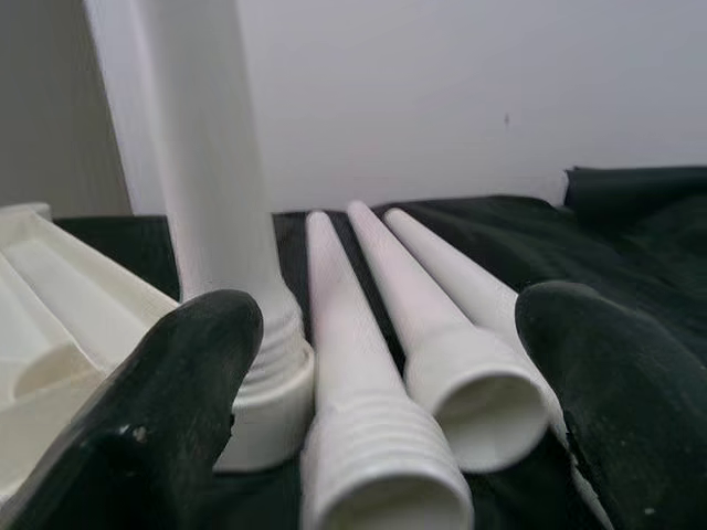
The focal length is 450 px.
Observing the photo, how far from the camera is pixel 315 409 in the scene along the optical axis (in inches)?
6.04

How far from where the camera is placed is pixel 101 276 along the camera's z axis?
0.287 metres

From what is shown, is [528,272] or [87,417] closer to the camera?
[87,417]

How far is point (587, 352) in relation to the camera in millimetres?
73

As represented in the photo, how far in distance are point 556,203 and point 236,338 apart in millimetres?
516

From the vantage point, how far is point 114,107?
21.08 inches

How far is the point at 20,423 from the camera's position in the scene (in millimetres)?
143

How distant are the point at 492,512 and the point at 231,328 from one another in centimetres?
9.0

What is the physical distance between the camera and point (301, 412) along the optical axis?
156 mm

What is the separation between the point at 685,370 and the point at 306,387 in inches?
4.71

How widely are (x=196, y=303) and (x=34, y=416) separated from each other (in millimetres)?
108

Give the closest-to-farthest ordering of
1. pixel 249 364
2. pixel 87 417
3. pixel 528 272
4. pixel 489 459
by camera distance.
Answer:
pixel 87 417 < pixel 249 364 < pixel 489 459 < pixel 528 272

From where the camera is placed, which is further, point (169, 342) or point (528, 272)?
point (528, 272)

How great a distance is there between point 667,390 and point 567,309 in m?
0.026

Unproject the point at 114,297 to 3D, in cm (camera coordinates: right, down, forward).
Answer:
(-14.2, 2.5, 26.3)

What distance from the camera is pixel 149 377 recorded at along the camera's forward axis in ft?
0.204

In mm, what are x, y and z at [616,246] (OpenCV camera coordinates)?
(213, -7, 361)

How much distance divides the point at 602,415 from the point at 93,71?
0.625m

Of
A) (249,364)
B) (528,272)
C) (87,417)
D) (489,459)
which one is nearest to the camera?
(87,417)

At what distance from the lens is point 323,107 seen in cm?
50.7

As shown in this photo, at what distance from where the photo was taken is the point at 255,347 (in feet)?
0.318

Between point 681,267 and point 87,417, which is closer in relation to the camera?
point 87,417

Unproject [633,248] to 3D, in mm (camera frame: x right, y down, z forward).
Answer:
(224, -6, 355)
